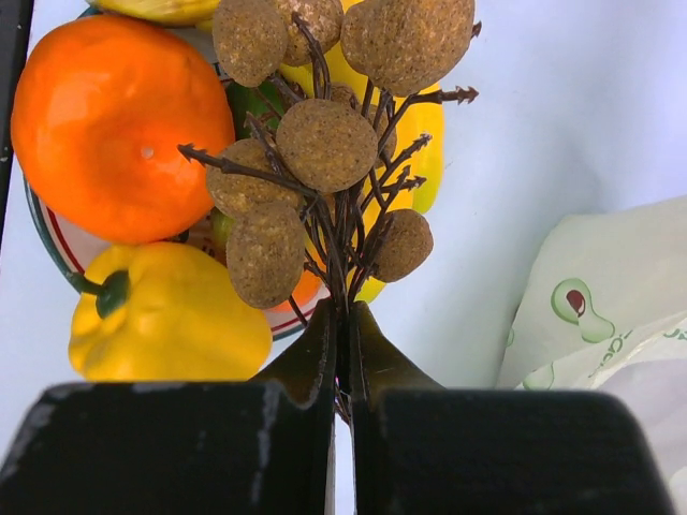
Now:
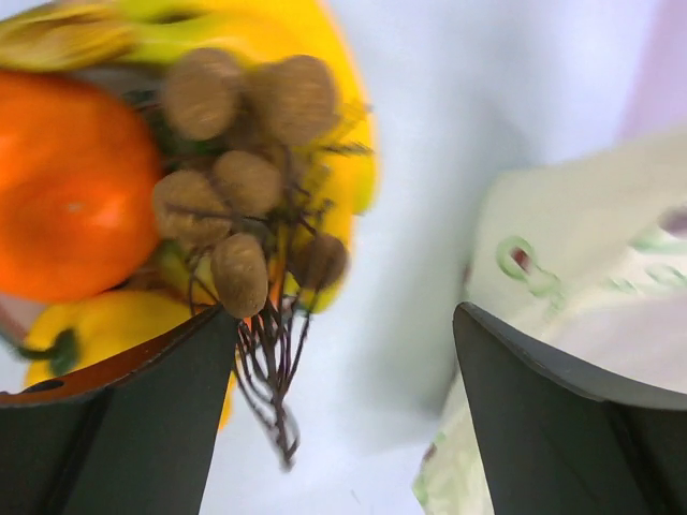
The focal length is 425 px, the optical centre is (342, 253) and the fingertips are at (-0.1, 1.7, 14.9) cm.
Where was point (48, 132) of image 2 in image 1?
[139, 75]
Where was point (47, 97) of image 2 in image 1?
[144, 41]
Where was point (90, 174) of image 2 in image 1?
[169, 122]
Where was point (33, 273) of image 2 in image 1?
[100, 209]
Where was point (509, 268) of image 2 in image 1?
[562, 311]
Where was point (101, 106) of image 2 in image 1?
[189, 60]
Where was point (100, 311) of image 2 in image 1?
[153, 258]
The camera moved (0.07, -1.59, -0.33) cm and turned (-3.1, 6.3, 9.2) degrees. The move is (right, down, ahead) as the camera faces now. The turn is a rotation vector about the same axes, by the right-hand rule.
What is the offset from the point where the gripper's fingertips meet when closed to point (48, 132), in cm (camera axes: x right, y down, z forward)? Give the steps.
Match in image 1: (139, 75)
Lens distortion: small
Corrected for the turn = (139, 75) rotated by (3.1, -6.3, -9.2) degrees = (42, 77)
Shift in y = 77 − 132 = -55 px
Pixels from centre = 77 − 253 = -176 px
Depth = (focal length × move down − pixels from centre × move ahead) / shift = (425 × (-1.59) − (-176) × (-0.33)) / (-55) = (-675.75 − 58.08) / (-55) = -733.83 / (-55) = 13.3 cm
Right of the camera = (x − centre x) × depth / focal length = (48 − 342) × 13.3 / 425 = -9.2 cm
Down from the camera = (y − centre y) × depth / focal length = (132 − 253) × 13.3 / 425 = -3.8 cm
Offset = (right, down, depth) − fingertips = (-9.2, -3.8, 13.3) − (-0.1, 1.7, 14.9) = (-9.1, -5.5, -1.6) cm
Would closing now pinch that exact spot? no
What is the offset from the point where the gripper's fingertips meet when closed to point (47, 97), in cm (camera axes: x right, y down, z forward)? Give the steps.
Match in image 1: (144, 41)
Lens distortion: small
Corrected for the turn = (144, 41) rotated by (3.1, -6.3, -9.2) degrees = (40, 38)
Shift in y = 38 − 97 = -59 px
Pixels from centre = 38 − 253 = -215 px
Depth = (focal length × move down − pixels from centre × move ahead) / shift = (425 × (-1.59) − (-215) × (-0.33)) / (-59) = (-675.75 − 70.95) / (-59) = -746.7 / (-59) = 12.7 cm
Right of the camera = (x − centre x) × depth / focal length = (47 − 342) × 12.7 / 425 = -8.8 cm
Down from the camera = (y − centre y) × depth / focal length = (97 − 253) × 12.7 / 425 = -4.7 cm
Offset = (right, down, depth) − fingertips = (-8.8, -4.7, 12.7) − (-0.1, 1.7, 14.9) = (-8.7, -6.4, -2.2) cm
Would closing now pinch that exact spot? no
